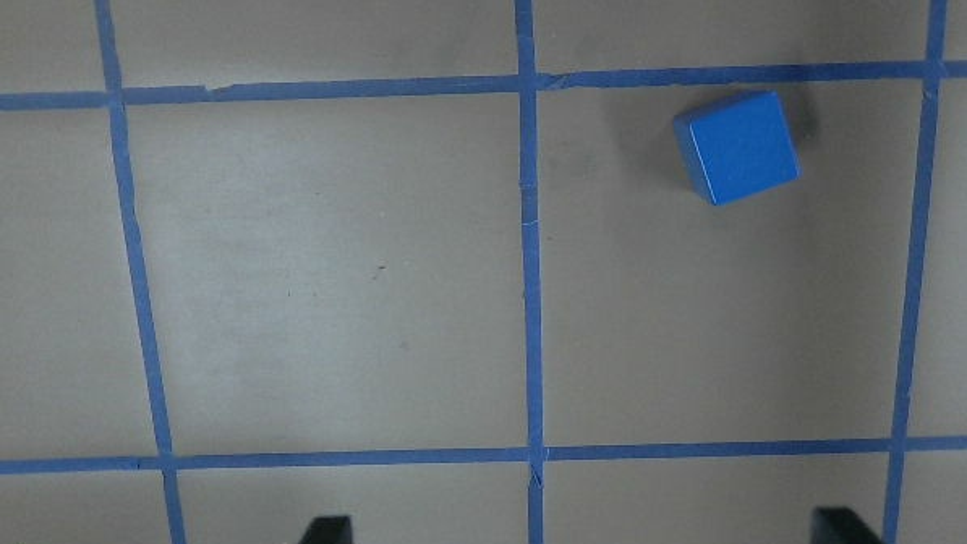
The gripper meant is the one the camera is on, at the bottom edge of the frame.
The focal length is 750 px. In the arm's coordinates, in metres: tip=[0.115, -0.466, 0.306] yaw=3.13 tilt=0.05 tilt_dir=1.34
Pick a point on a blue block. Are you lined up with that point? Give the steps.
Blue block: pixel (736, 143)
Where the gripper would land: (547, 268)
Gap right in the picture ≈ 0.099 m
Gap up in the picture ≈ 0.076 m
Picture right, in the arm's axes = (cos(yaw), sin(yaw)) = (cos(3.13), sin(3.13)) = (-1.000, 0.012)
Picture up, in the arm's axes = (-sin(yaw), cos(yaw)) = (-0.012, -1.000)
Move = gap right × picture right + gap up × picture up = 0.099 × (-1.000, 0.012) + 0.076 × (-0.012, -1.000) = (-0.100, -0.075) m
New position = tip + move = (0.115, -0.466) + (-0.100, -0.075) = (0.015, -0.541) m
Distance to move = √((-0.100)² + (-0.075)²) = 0.125 m
Lined up (within 0.02 m)? 0.125 ≥ 0.02, so no
